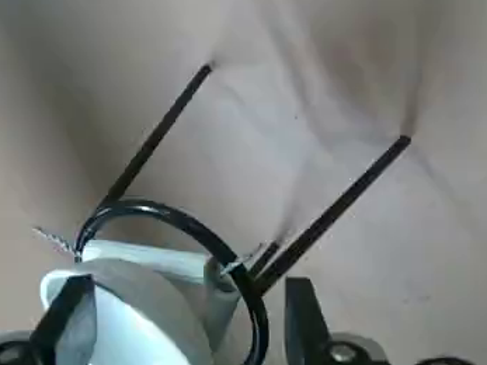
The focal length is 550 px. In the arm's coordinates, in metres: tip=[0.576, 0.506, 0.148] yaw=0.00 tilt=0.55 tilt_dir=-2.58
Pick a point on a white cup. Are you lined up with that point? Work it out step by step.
White cup: pixel (139, 341)
Spot straight below the gripper: (338, 115)
Gap right in the image ~ -0.014 m
Gap up in the image ~ -0.015 m
Image right, in the arm's axes = (cos(yaw), sin(yaw)) = (cos(0.00), sin(0.00)) = (1.000, 0.000)
Image up, in the arm's axes = (-sin(yaw), cos(yaw)) = (0.000, 1.000)
Move = gap right * image right + gap up * image up = -0.014 * (1.000, 0.000) + (-0.015) * (0.000, 1.000) = (-0.014, -0.015) m
New position = tip + move = (0.576, 0.506) + (-0.014, -0.015) = (0.562, 0.491) m
Length of the move = sqrt((-0.014)**2 + (-0.015)**2) = 0.021 m
Lined up (within 0.02 m)? 0.021 >= 0.02, so no
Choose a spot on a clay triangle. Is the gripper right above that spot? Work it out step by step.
Clay triangle: pixel (142, 257)
Spot straight below the gripper: (338, 115)
Gap right in the image ~ -0.031 m
Gap up in the image ~ -0.009 m
Image right, in the arm's axes = (cos(yaw), sin(yaw)) = (cos(0.00), sin(0.00)) = (1.000, 0.000)
Image up, in the arm's axes = (-sin(yaw), cos(yaw)) = (0.000, 1.000)
Move = gap right * image right + gap up * image up = -0.031 * (1.000, 0.000) + (-0.009) * (0.000, 1.000) = (-0.031, -0.009) m
New position = tip + move = (0.576, 0.506) + (-0.031, -0.009) = (0.545, 0.497) m
Length of the move = sqrt((-0.031)**2 + (-0.009)**2) = 0.032 m
Lined up (within 0.02 m)? 0.032 >= 0.02, so no
